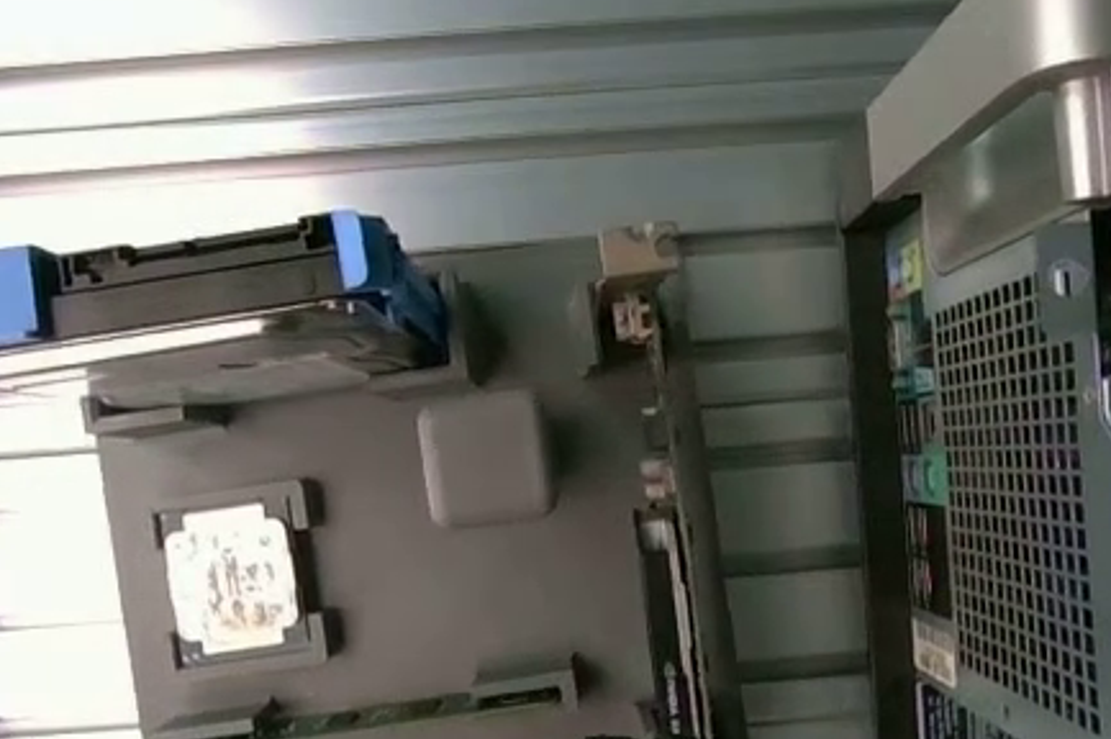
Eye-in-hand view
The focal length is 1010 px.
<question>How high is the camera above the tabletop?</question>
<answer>0.37 meters</answer>
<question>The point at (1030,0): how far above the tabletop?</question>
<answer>0.16 meters</answer>
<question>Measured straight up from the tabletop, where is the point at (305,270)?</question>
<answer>0.15 meters</answer>
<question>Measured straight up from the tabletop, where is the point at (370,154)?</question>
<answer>0.00 meters</answer>
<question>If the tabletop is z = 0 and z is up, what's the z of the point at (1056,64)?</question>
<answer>0.16 meters</answer>
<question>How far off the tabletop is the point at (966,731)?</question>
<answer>0.02 meters</answer>
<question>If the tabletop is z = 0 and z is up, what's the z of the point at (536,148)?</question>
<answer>0.00 meters</answer>
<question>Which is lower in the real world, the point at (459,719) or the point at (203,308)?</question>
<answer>the point at (459,719)</answer>
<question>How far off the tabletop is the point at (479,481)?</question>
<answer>0.14 meters</answer>
